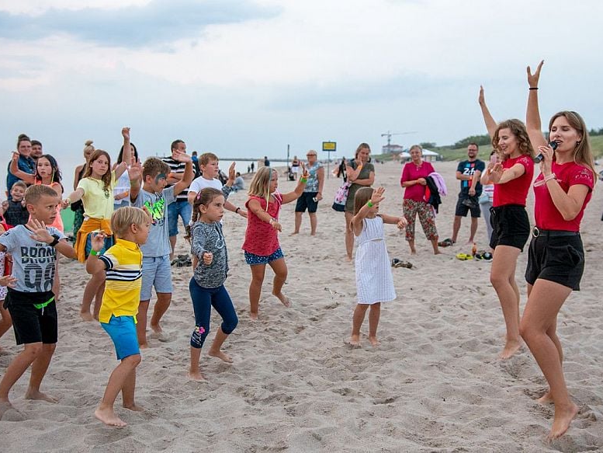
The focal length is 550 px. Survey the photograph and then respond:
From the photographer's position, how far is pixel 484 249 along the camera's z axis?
36.0 feet

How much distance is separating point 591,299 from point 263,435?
533 centimetres

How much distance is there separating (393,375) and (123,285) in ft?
8.12

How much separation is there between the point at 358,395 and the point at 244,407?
93 centimetres

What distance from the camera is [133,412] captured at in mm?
4101

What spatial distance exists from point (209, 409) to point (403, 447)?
1518mm

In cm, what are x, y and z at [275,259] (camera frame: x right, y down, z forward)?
(-32, 40, 657)

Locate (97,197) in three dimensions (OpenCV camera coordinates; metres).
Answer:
(-2.19, -0.31, 5.90)

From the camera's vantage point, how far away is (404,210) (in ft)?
34.4

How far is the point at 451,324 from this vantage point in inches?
249

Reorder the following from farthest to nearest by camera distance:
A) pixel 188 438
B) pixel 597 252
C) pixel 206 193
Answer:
pixel 597 252 > pixel 206 193 > pixel 188 438

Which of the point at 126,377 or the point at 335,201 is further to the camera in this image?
the point at 335,201

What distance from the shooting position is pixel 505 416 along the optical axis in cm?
396

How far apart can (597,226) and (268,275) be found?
9469 mm

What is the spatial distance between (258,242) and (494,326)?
286 centimetres

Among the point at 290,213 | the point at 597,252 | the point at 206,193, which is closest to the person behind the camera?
the point at 206,193

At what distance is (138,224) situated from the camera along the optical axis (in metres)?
3.96

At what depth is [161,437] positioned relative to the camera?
3.76m

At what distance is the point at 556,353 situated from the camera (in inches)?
146

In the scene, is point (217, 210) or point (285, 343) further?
point (285, 343)

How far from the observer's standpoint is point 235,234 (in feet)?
42.0

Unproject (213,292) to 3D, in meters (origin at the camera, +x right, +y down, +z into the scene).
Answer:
(-0.79, 0.59, 4.87)

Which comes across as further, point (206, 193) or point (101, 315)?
point (206, 193)
